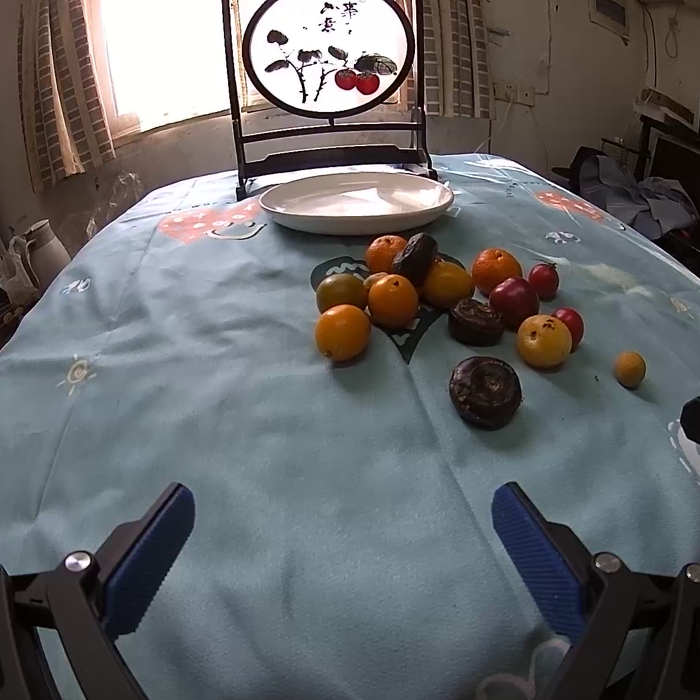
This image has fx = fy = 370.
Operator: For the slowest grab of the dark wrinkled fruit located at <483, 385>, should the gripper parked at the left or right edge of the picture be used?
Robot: left
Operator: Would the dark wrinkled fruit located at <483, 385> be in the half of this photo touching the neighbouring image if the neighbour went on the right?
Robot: yes
